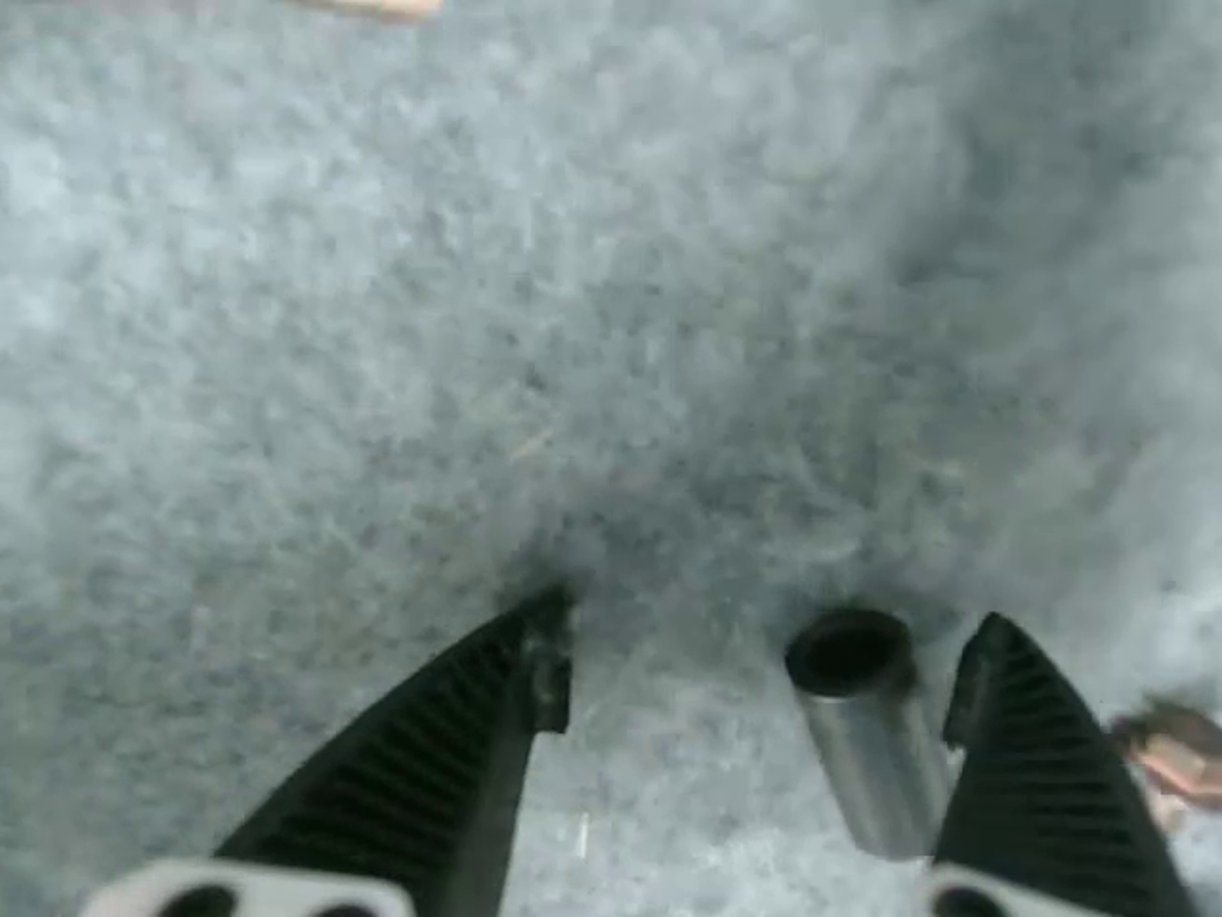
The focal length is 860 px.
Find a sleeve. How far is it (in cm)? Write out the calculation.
Position in the image: (863, 734)
Edges: (819, 755), (924, 714)
Span in the image = √((924 − 819)² + (755 − 714)²) = 113 px
True span ≈ 1.6 cm
Distance from the camera = focal length × true span / span in the image = 860 × 1.6 / 113 = 12.2 cm
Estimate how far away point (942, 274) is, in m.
0.11
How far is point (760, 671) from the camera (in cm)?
12.6
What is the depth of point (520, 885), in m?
0.13
